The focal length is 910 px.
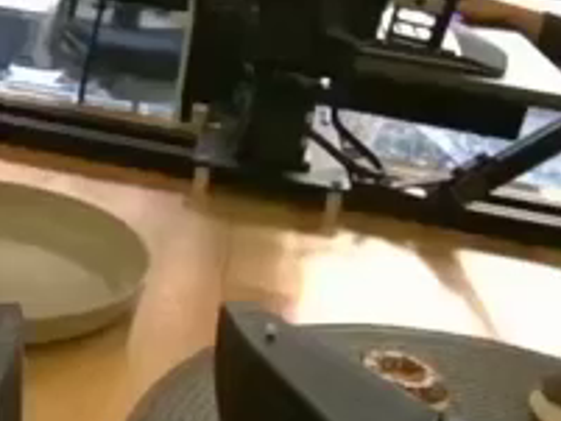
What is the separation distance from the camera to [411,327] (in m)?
0.574

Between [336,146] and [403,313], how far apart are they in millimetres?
233

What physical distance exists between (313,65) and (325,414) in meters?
0.661

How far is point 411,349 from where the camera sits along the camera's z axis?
0.546 meters

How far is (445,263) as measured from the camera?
0.692 metres

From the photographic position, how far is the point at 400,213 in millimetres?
765

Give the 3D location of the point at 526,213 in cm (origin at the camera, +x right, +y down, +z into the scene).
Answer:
(18.5, 0.2, 78.4)

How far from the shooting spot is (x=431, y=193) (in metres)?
0.765

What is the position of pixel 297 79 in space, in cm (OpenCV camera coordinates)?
(1.0, -10.4, 74.3)

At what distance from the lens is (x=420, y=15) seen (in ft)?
1.988

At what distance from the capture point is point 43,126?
75.1 cm

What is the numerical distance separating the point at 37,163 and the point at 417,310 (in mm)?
314

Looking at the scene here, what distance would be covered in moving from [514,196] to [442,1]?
0.819 ft

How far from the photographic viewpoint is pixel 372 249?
0.692 metres

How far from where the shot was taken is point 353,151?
813mm

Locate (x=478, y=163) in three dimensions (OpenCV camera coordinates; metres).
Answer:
(0.146, -0.037, 0.758)

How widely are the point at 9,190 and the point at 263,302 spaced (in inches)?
7.14
